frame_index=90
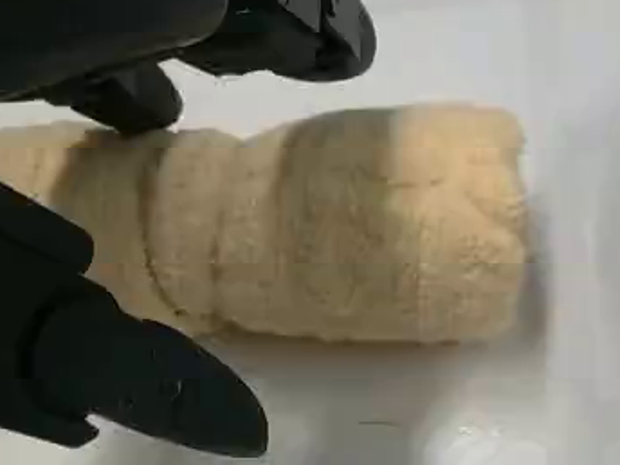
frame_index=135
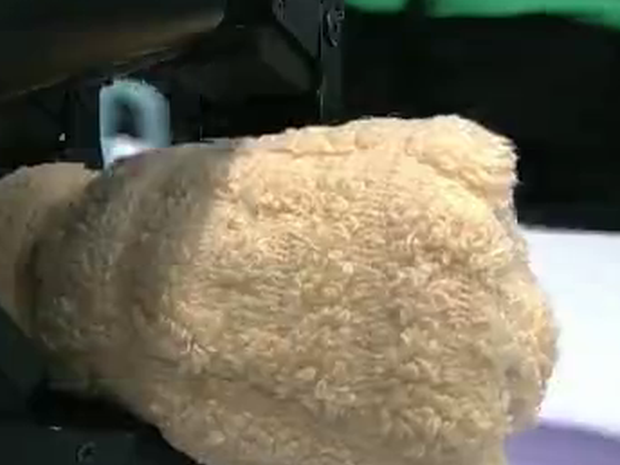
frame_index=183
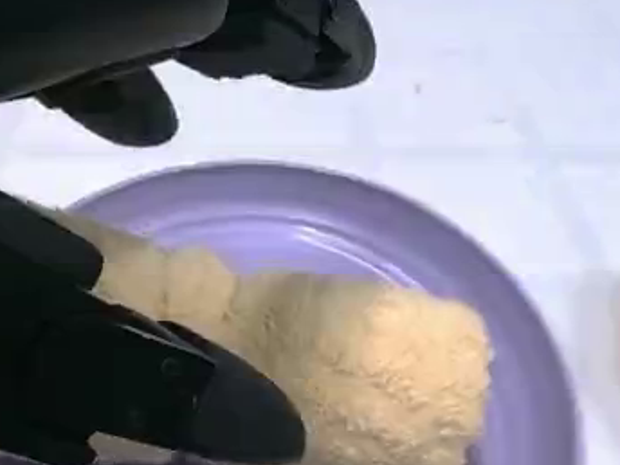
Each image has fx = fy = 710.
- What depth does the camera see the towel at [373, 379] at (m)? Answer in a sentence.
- The towel at [373, 379] sits about 0.181 metres away.
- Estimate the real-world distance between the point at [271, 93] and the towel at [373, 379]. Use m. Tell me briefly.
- Approximately 0.237 metres.
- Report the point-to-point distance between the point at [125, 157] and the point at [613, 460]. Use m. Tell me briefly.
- Somewhere around 0.236 metres.
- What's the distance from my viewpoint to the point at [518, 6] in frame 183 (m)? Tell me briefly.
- Depth: 0.482 metres.
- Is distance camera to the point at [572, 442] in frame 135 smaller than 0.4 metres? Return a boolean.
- true
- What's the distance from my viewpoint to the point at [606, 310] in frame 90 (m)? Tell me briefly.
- Roughly 0.194 metres from the viewpoint.
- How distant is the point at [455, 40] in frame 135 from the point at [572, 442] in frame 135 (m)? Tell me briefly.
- Somewhere around 0.564 metres.
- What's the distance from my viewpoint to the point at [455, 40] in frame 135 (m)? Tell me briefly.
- Roughly 0.750 metres.
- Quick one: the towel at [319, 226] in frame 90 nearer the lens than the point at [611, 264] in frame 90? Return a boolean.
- true
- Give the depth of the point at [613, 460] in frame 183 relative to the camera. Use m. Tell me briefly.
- About 0.238 metres.
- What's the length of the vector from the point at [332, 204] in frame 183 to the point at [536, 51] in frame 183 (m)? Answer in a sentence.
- The distance is about 0.211 metres.
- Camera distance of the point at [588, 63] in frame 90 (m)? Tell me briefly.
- Maybe 0.256 metres.
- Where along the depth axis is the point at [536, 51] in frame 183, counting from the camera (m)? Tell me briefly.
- Depth: 0.436 metres.
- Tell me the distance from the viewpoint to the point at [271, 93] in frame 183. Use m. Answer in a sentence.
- It's 0.386 metres away.
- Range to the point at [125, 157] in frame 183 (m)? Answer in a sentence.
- Its depth is about 0.336 metres.
